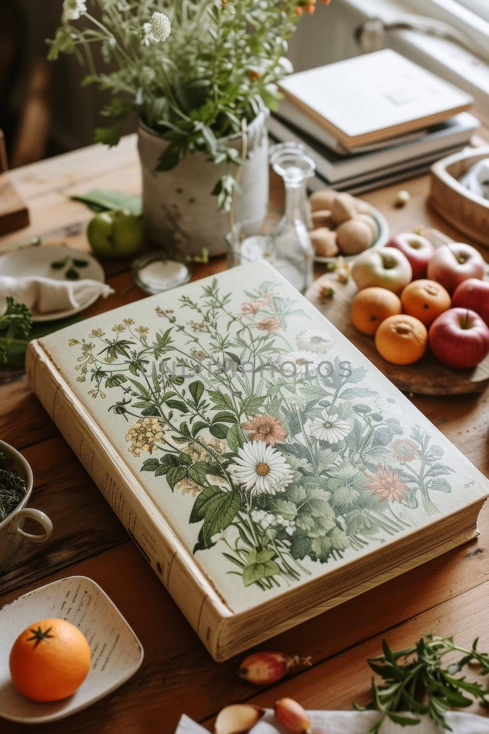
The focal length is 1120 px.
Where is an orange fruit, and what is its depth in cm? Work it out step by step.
Position in the image: (50, 660)
Edges: (23, 694), (75, 627)
Size in the image = √((75 − 23)² + (694 − 627)²) = 85 px
Physical size ≈ 6.9 cm
Distance = focal length × physical size ÷ size in the image = 1120 × 6.9 ÷ 85 = 90.9 cm
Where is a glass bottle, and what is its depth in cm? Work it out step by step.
Position in the image: (293, 222)
Edges: (293, 149), (298, 290)
Size in the image = √((298 − 293)² + (290 − 149)²) = 141 px
Physical size ≈ 15.9 cm
Distance = focal length × physical size ÷ size in the image = 1120 × 15.9 ÷ 141 = 126.3 cm
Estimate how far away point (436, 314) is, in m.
1.17
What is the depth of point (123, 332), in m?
1.11
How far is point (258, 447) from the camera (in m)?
1.01
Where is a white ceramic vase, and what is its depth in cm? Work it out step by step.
Position in the image: (192, 190)
Edges: (144, 219), (267, 159)
Size in the image = √((267 − 144)² + (219 − 159)²) = 137 px
Physical size ≈ 15.6 cm
Distance = focal length × physical size ÷ size in the image = 1120 × 15.6 ÷ 137 = 127.5 cm
